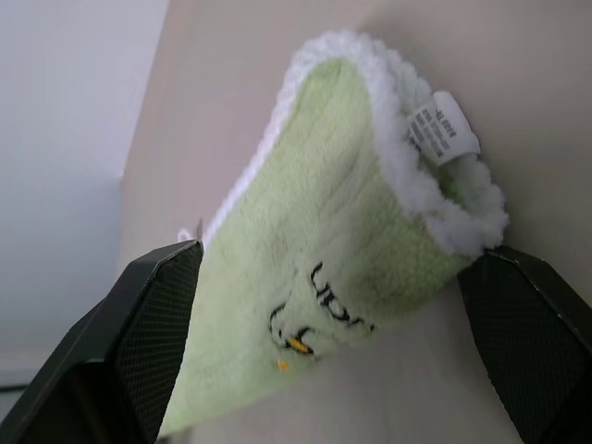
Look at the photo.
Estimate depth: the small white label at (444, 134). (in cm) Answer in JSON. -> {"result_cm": 8.4}
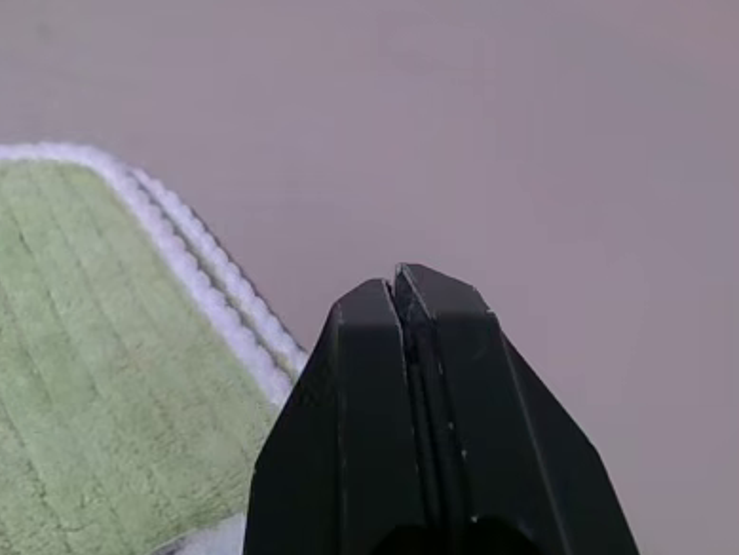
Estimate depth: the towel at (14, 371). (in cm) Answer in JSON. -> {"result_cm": 22.1}
